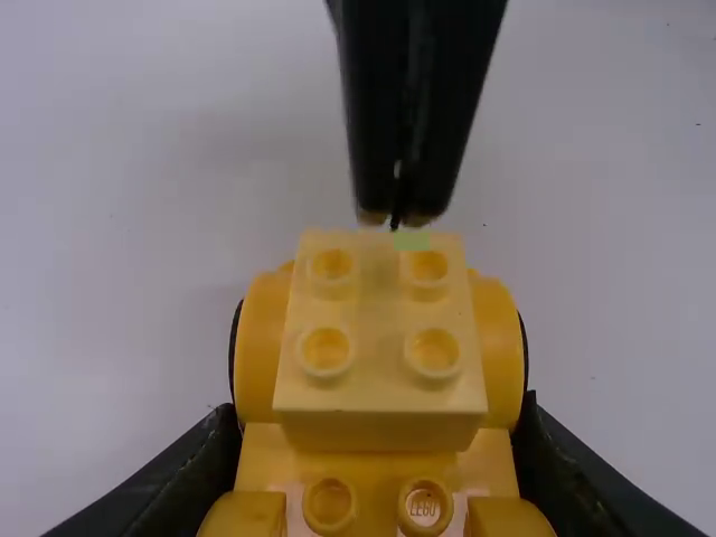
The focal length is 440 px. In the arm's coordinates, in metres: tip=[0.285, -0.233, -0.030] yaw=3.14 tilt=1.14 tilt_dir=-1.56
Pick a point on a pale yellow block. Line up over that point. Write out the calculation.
Pale yellow block: pixel (380, 382)
Where the gripper would land: (369, 431)
Offset right in the image ≈ 0.002 m
Offset up in the image ≈ -0.004 m
Image right, in the arm's axes = (cos(yaw), sin(yaw)) = (cos(3.14), sin(3.14)) = (-1.000, 0.002)
Image up, in the arm's axes = (-sin(yaw), cos(yaw)) = (-0.002, -1.000)
Move = offset right × image right + offset up × image up = 0.002 × (-1.000, 0.002) + (-0.004) × (-0.002, -1.000) = (-0.002, 0.004) m
Goal = tip + move = (0.285, -0.233) + (-0.002, 0.004) = (0.283, -0.229) m
Distance to move = √((-0.002)² + 0.004²) = 0.004 m
Lined up to begin with (within 0.02 m)? 0.004 < 0.02, so yes
